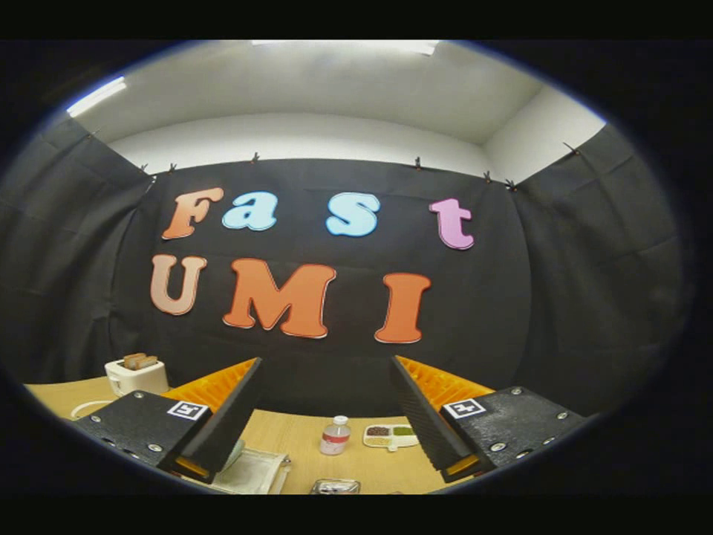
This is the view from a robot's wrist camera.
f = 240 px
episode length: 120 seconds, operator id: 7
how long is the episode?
the episode is 120 seconds long.

Which is nearer in depth, pixel (329, 239) or the table seen at (300, 438)?
the table seen at (300, 438)

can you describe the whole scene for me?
it's a wide fisheye view over a table, with two gripper fingers coming in from the bottom corners. black fabric hangs behind it with big colorful letters spelling "Fast UMI". on the table there's a white toaster with bread in it, a small bottle and a divided dish, among other things.

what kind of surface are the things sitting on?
a light wooden table

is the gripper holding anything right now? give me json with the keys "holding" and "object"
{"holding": false, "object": null}

Estimate the distance from the camera to the white toaster seen at (134, 377). Give it in cm. A rough figure will do. Don't use digits.
thirty-eight centimetres

